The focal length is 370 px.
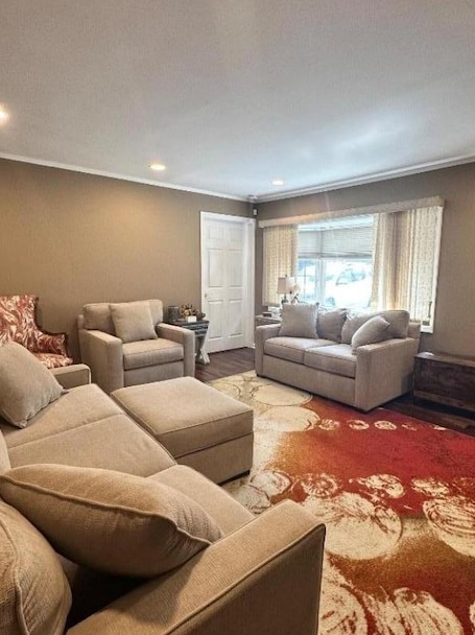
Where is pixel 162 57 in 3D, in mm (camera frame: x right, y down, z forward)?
(-374, -1320, 1932)

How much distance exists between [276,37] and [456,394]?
314 cm

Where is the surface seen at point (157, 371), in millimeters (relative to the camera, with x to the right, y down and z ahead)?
(-833, 568, 4027)

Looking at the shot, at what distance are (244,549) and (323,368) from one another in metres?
2.88

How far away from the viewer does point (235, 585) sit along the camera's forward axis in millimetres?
842

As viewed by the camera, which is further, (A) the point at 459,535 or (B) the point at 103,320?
(B) the point at 103,320

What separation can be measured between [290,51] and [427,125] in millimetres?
1434

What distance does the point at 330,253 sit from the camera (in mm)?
5233

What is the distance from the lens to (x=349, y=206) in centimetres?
456

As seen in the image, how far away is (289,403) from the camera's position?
3.61 meters

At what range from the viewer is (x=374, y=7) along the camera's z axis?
59.0 inches

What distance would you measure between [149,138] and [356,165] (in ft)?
6.75

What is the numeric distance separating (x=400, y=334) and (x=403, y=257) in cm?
90

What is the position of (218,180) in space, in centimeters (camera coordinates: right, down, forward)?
(-21, -168, 460)

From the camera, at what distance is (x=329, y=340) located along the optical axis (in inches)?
170

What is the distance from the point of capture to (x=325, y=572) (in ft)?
5.33

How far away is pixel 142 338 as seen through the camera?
4.34 m

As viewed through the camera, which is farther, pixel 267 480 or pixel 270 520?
pixel 267 480

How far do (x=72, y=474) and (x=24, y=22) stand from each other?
6.24 feet

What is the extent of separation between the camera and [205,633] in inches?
30.7

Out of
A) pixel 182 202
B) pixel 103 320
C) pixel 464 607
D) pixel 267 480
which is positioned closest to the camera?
pixel 464 607

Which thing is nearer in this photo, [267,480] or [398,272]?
[267,480]

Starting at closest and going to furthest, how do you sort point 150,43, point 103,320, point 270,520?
point 270,520 < point 150,43 < point 103,320
